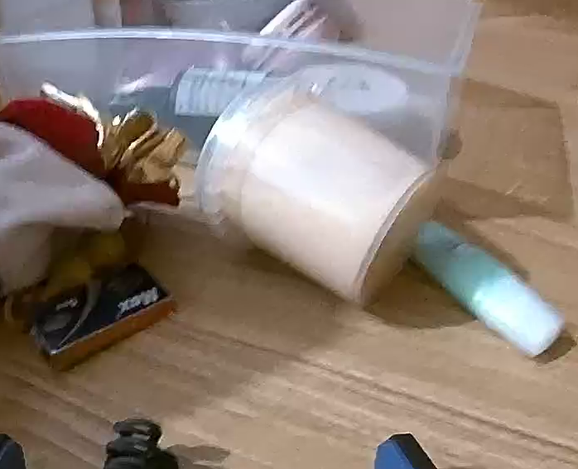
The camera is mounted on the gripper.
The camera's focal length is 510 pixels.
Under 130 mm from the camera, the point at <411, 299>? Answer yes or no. No
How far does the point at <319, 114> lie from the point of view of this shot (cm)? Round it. 17
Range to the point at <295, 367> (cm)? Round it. 16
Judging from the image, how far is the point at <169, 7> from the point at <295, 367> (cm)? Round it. 33
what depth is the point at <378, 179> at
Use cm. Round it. 15
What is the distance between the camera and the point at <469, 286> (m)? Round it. 0.18
